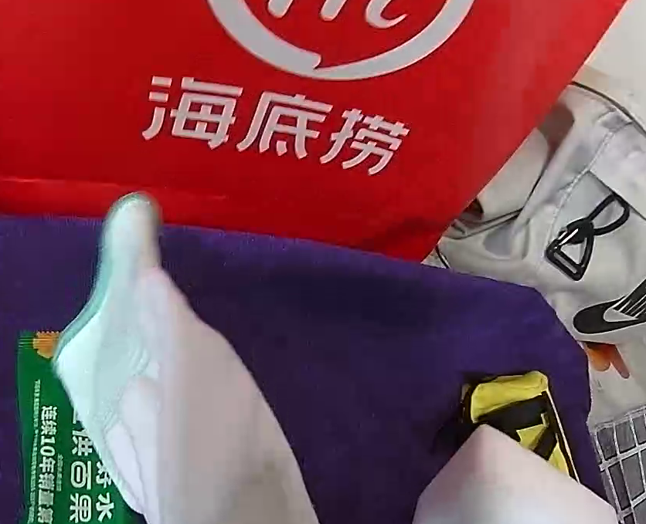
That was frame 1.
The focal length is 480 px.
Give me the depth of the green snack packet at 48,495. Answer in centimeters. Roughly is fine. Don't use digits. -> twelve centimetres
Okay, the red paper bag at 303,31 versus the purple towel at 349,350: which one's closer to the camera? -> the red paper bag
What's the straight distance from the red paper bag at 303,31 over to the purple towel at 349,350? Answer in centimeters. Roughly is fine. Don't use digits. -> fifteen centimetres
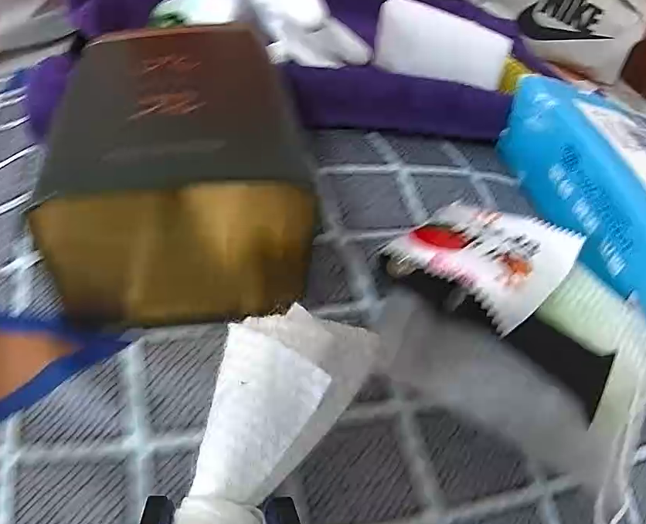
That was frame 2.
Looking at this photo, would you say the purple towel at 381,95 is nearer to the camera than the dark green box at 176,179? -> no
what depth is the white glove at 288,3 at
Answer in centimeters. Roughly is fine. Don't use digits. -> twenty-four centimetres
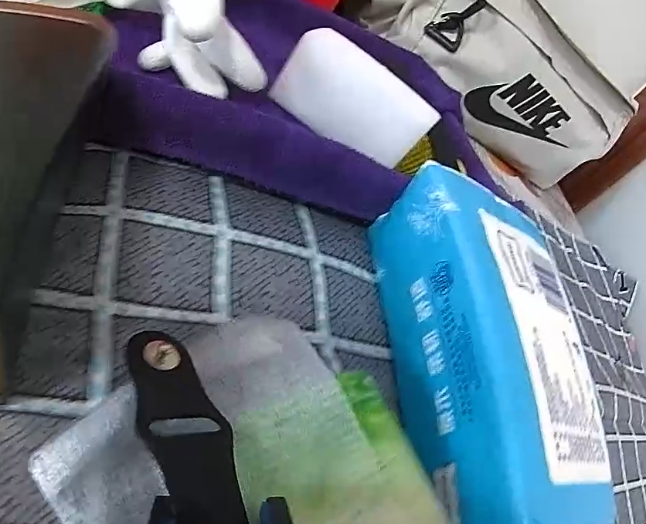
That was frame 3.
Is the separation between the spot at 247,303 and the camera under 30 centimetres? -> yes
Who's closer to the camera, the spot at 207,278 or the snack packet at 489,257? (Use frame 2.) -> the spot at 207,278
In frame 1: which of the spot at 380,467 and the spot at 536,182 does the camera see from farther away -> the spot at 536,182
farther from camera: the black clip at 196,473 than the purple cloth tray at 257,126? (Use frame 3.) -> no
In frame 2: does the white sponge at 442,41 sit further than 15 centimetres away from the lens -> yes
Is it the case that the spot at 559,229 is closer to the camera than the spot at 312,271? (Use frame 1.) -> no
